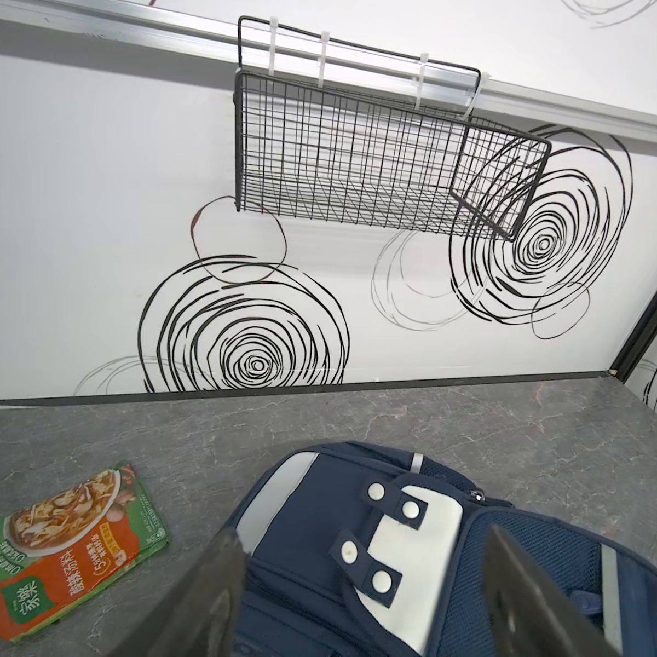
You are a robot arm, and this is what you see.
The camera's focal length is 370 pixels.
lateral correction for the orange-green soup packet = left
forward gap from the gripper tips along the gripper's axis to the orange-green soup packet (mm) = 175
